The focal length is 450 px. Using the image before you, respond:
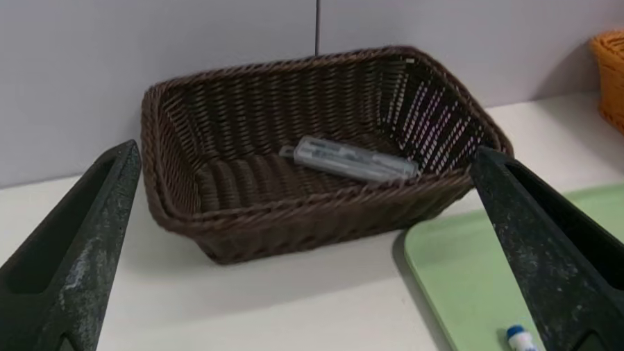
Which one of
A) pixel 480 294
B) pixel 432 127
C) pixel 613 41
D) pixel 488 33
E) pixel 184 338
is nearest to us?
pixel 184 338

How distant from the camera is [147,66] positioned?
16.69 inches

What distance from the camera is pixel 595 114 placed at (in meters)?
0.586

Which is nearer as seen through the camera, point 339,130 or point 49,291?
point 49,291

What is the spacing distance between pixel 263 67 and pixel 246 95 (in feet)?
0.108

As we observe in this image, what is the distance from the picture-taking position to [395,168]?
468 millimetres

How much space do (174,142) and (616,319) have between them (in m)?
0.406

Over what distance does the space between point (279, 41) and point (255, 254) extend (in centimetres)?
21.2

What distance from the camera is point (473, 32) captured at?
509 millimetres

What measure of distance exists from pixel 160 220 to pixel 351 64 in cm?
26.5

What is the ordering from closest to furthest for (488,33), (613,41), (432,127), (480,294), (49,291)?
(49,291), (480,294), (432,127), (488,33), (613,41)

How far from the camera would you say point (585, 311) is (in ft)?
0.271

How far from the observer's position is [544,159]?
0.523 meters

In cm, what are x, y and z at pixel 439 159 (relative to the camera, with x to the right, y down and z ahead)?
(12.5, -1.6, 45.6)

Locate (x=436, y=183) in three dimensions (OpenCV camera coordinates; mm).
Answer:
(93, 6, 349)

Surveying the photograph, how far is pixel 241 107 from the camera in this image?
46.5 centimetres

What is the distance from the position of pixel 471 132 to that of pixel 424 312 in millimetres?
163

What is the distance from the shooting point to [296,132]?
50.1cm

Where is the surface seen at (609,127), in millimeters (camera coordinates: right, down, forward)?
(354, -57, 567)

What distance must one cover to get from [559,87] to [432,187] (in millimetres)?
367

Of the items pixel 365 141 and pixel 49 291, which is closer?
pixel 49 291

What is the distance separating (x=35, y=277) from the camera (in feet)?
0.242

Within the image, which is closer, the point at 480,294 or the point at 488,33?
the point at 480,294
